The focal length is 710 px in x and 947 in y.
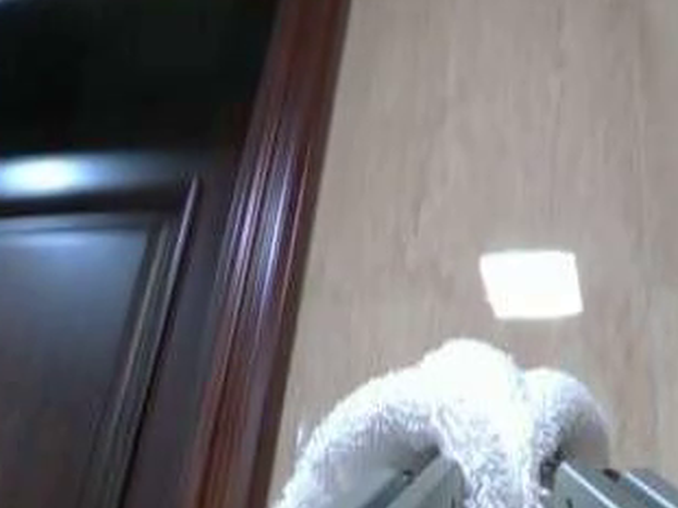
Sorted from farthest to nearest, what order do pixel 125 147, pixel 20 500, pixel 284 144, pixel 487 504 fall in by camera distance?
pixel 125 147 > pixel 20 500 > pixel 284 144 > pixel 487 504

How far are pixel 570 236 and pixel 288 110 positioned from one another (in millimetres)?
252

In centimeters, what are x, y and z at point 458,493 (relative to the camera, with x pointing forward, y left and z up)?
(17.0, -2.9, -4.4)

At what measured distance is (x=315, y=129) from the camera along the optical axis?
59.7 centimetres

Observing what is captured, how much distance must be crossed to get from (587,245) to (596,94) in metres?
0.103

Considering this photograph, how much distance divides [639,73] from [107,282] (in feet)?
1.716

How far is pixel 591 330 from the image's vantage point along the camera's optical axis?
18.15 inches

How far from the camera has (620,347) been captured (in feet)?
1.476

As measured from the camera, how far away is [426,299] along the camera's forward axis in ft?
1.689

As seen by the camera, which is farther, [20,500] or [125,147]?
[125,147]

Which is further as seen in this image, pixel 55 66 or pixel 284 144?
pixel 55 66

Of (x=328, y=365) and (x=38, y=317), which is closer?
(x=328, y=365)

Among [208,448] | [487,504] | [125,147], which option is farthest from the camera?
[125,147]

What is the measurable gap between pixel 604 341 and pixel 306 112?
285 mm

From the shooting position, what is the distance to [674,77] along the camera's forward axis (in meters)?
0.512

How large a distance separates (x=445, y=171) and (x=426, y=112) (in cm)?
5.0

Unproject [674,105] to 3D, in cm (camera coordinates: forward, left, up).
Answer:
(50.2, -25.6, 8.5)

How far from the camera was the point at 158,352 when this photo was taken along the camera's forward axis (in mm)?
688

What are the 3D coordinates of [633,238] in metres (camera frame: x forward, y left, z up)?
(0.475, -0.209, 0.008)

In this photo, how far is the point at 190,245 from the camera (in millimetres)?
720

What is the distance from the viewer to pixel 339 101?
2.019ft

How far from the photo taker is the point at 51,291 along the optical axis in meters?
0.765

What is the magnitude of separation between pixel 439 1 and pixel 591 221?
222 millimetres
